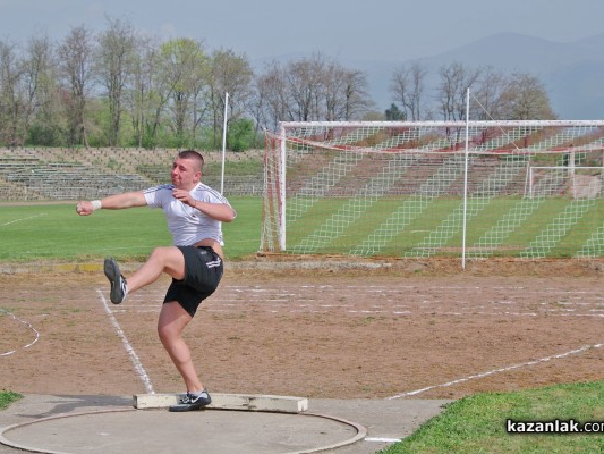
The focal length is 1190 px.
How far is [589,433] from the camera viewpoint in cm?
769

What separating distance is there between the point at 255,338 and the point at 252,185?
60.7 meters

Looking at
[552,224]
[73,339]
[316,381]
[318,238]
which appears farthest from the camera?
[552,224]

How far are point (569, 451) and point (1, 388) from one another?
5357 millimetres

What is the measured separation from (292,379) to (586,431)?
375 centimetres

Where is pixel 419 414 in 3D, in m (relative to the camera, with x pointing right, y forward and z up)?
(0.85, 8.60, -1.36)

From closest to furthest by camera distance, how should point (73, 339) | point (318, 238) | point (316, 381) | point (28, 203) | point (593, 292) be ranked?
point (316, 381) < point (73, 339) < point (593, 292) < point (318, 238) < point (28, 203)

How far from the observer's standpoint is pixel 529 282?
66.5ft

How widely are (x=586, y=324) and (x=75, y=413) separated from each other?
7.77 m

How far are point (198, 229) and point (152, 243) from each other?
783 inches

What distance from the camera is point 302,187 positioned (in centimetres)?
3584

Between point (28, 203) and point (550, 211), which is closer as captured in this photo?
point (550, 211)

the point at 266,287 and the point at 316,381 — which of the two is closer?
the point at 316,381

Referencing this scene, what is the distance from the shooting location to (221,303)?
17138mm

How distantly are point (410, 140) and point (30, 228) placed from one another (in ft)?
40.7

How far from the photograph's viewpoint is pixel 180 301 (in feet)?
29.8

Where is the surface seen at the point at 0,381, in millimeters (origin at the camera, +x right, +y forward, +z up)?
(-2758, 10853, -1415)

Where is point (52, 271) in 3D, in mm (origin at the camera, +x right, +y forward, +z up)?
(-4631, 22036, -831)

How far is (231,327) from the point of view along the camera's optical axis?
14529mm

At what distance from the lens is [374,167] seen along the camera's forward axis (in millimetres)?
38381

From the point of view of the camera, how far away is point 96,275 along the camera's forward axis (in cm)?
2163

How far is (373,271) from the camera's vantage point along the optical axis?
2235cm
